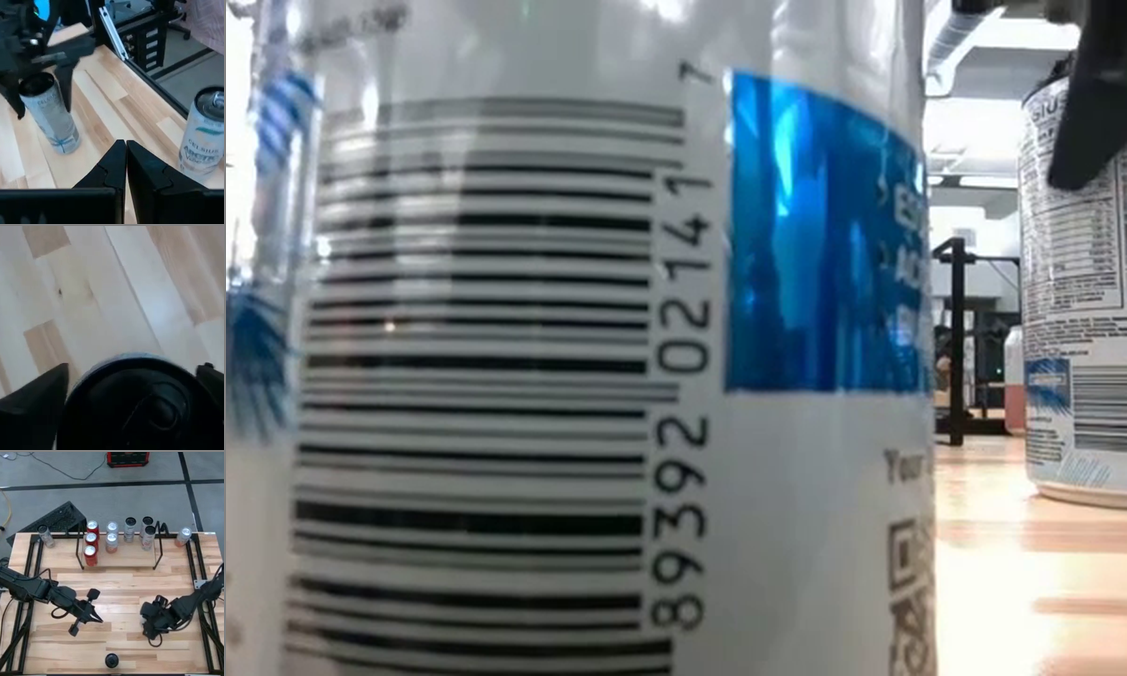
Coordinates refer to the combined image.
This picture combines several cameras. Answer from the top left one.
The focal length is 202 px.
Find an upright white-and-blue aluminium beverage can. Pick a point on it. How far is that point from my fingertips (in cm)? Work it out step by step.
Where the fingertips would meet: at (125, 149), depth ≈ 11.0 cm
Upright white-and-blue aluminium beverage can: at (49, 112), depth ≈ 29.8 cm
Forward = object depth − fingertip depth = 29.8 − 11.0 = 18.8 cm
Right of the fingertips ≈ -9.3 cm
Down from the fingertips ≈ -2.2 cm
Total distance = √(forward² + right² + down²) = √(18.8² + (-9.3)² + (-2.2)²) = 21.1 cm
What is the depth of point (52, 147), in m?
0.410
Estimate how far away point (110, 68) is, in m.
0.561
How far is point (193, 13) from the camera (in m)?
2.218
